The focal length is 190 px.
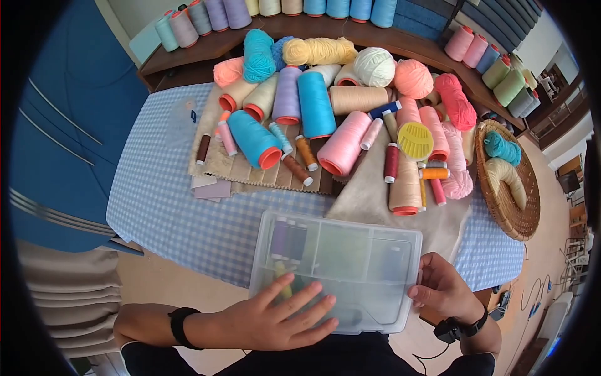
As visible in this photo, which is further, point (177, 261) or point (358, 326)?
point (177, 261)

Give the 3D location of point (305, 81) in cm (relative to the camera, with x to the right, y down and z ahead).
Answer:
(0.1, -16.6, 28.3)

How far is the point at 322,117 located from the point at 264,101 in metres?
0.10

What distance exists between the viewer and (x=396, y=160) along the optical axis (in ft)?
0.89

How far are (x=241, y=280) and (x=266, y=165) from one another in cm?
19.3

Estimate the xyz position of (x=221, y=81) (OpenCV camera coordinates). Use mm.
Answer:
(-167, -205, 321)

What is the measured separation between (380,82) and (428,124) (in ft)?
0.38

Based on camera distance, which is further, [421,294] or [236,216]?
[236,216]

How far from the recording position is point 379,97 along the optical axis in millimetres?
292

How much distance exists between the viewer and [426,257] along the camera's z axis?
0.771 ft

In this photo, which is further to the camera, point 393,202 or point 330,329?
point 393,202

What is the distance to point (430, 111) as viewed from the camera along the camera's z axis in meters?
0.29

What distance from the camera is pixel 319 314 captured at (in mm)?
188

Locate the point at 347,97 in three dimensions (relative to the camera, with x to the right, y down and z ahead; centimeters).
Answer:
(7.1, -14.7, 29.9)

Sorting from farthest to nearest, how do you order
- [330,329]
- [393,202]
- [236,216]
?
[236,216] > [393,202] > [330,329]

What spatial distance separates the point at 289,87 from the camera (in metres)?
0.30

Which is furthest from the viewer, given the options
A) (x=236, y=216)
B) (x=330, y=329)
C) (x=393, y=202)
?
(x=236, y=216)

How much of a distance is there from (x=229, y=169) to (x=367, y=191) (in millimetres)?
221

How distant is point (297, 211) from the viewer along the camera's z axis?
0.31 metres

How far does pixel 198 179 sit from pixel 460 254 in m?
0.52

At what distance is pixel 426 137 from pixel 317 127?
17.8 cm

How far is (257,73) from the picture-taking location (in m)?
0.30

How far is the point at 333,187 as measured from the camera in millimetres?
306
